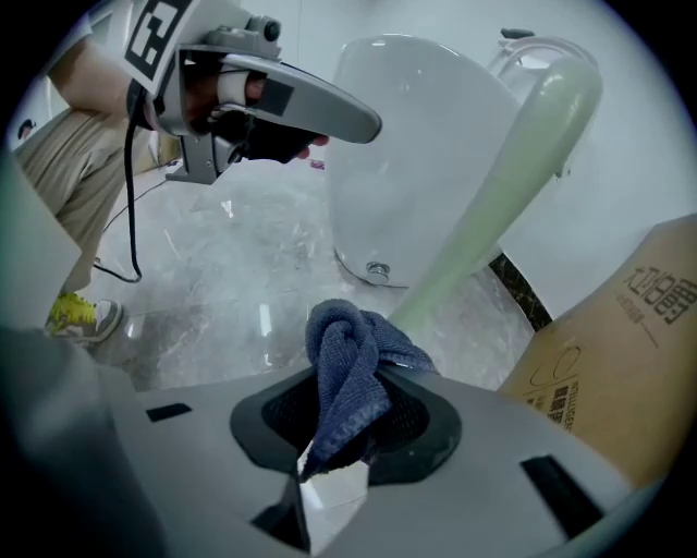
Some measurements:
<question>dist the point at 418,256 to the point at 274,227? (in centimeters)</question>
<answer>41.3 cm</answer>
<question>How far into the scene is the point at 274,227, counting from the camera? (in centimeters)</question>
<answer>46.6 cm</answer>
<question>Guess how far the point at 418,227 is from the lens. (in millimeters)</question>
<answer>259 mm</answer>
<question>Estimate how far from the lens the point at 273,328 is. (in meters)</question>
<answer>0.290 m</answer>
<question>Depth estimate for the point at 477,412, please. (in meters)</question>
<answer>0.040 m</answer>
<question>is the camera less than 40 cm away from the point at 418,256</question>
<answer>Yep</answer>
